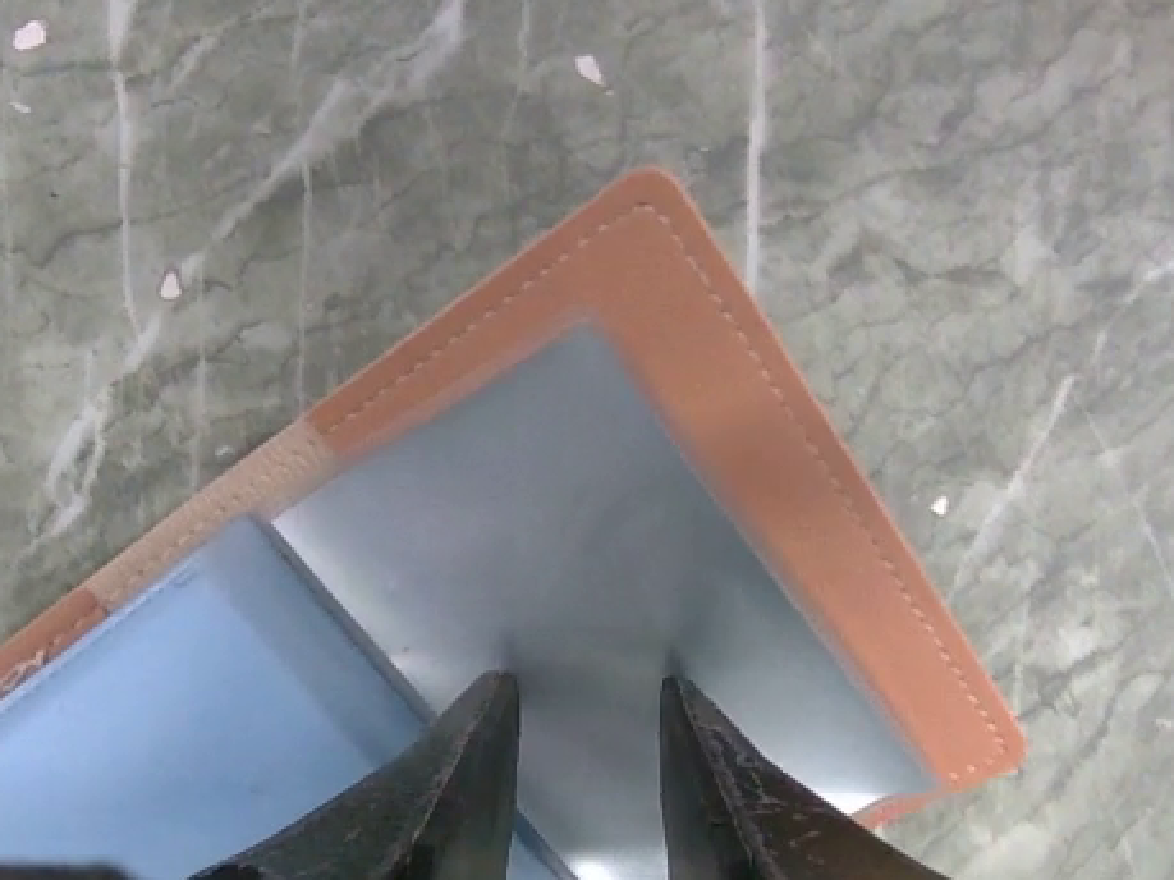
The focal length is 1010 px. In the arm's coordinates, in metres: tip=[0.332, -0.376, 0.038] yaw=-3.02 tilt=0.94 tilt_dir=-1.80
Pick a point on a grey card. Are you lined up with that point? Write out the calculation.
Grey card: at (548, 543)
Where the gripper would land if it went straight down: (571, 691)
Error right in the image: about -0.006 m
Error up in the image: about 0.024 m
Image right, in the arm's axes = (cos(yaw), sin(yaw)) = (cos(-3.02), sin(-3.02)) = (-0.993, -0.121)
Image up, in the arm's axes = (-sin(yaw), cos(yaw)) = (0.121, -0.993)
Move = error right * image right + error up * image up = -0.006 * (-0.993, -0.121) + 0.024 * (0.121, -0.993) = (0.009, -0.023) m
New position = tip + move = (0.332, -0.376) + (0.009, -0.023) = (0.341, -0.399) m
Distance to move = sqrt(0.009^2 + (-0.023)^2) = 0.025 m
Lined up (within 0.02 m)? 0.025 >= 0.02, so no
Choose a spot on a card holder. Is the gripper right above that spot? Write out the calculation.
Card holder: at (783, 482)
Where the gripper would land if it went straight down: (571, 691)
Error right in the image: about 0.027 m
Error up in the image: about 0.033 m
Image right, in the arm's axes = (cos(yaw), sin(yaw)) = (cos(-3.02), sin(-3.02)) = (-0.993, -0.121)
Image up, in the arm's axes = (-sin(yaw), cos(yaw)) = (0.121, -0.993)
Move = error right * image right + error up * image up = 0.027 * (-0.993, -0.121) + 0.033 * (0.121, -0.993) = (-0.023, -0.036) m
New position = tip + move = (0.332, -0.376) + (-0.023, -0.036) = (0.309, -0.412) m
Distance to move = sqrt((-0.023)^2 + (-0.036)^2) = 0.043 m
Lined up (within 0.02 m)? 0.043 >= 0.02, so no
